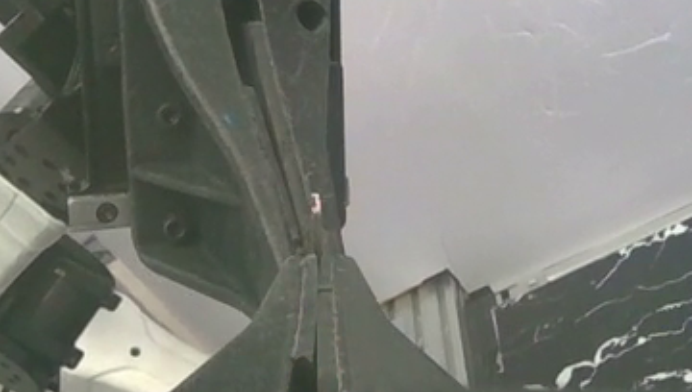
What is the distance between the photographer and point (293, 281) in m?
0.127

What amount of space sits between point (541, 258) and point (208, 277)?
2.281ft

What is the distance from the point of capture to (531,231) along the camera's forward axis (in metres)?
0.843

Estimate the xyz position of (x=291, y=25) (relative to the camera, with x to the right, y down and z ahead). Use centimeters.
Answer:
(-1.3, -4.1, 19.7)

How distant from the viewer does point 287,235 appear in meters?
0.166

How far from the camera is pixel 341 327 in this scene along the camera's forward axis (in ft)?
0.346

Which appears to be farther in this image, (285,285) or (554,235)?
(554,235)

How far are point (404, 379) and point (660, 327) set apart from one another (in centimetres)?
64.8

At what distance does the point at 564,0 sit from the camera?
2.312ft

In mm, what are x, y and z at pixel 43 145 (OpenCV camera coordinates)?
(-120, -20, 328)

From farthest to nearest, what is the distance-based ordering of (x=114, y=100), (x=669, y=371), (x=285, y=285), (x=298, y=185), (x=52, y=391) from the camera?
(x=669, y=371) → (x=52, y=391) → (x=114, y=100) → (x=298, y=185) → (x=285, y=285)

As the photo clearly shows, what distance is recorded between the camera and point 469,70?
0.743 m

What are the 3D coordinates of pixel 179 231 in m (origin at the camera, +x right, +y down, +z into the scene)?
(-0.042, 0.009, 0.213)

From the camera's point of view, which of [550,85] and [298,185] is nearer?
[298,185]

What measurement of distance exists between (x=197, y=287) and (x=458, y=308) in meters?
0.662

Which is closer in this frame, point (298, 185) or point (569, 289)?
point (298, 185)

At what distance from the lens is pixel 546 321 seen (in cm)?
75.8

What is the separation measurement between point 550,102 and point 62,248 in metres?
0.459

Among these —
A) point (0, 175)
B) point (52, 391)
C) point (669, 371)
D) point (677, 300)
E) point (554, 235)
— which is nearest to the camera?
point (0, 175)

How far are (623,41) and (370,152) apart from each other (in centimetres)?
24.8

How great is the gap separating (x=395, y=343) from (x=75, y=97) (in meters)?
0.245

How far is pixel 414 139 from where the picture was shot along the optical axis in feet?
2.571

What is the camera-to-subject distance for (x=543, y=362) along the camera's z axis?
72.5 cm
